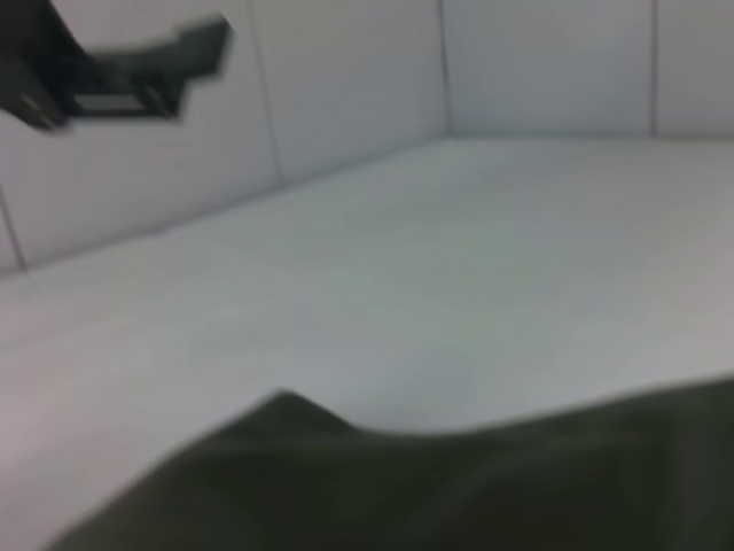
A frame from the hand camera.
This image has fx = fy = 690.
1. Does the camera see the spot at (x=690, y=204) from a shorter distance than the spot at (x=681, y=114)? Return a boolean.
true
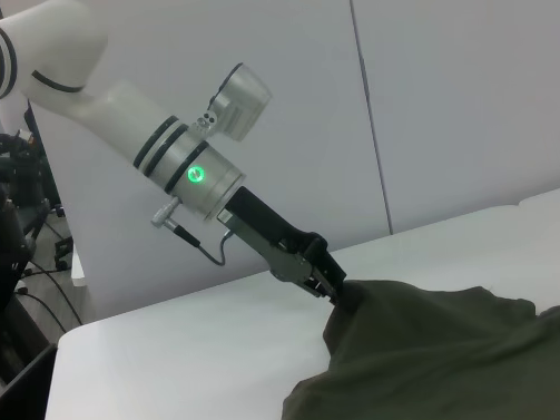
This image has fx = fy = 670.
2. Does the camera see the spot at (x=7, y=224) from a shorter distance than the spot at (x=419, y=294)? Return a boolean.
false
